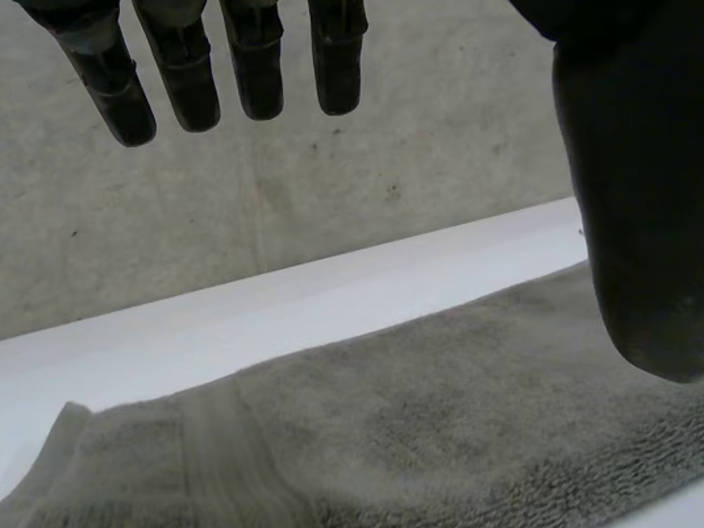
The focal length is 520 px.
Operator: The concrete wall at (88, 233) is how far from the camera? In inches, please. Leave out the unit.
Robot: 23.3
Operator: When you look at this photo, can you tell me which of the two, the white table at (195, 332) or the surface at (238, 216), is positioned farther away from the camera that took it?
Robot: surface at (238, 216)
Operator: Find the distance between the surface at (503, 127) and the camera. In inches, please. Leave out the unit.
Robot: 32.8
